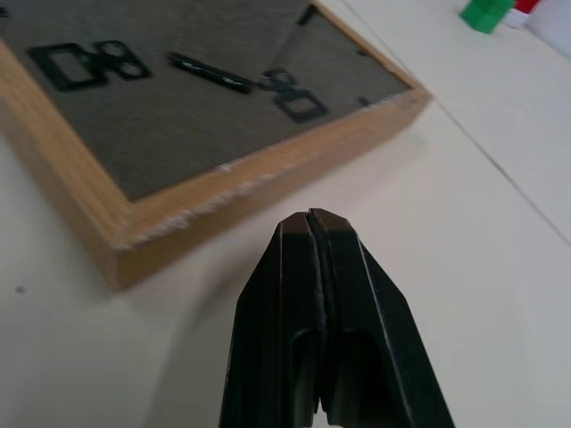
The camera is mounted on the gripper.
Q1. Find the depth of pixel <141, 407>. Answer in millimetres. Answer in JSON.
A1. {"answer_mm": 82}

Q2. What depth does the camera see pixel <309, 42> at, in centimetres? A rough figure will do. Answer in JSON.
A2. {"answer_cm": 17}

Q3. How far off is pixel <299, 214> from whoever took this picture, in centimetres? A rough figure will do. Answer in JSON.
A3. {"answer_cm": 10}

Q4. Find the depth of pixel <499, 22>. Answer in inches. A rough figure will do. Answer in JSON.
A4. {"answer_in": 15}

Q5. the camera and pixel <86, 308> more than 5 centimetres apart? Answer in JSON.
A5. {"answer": true}

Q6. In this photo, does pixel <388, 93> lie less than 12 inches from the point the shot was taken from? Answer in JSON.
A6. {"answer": true}

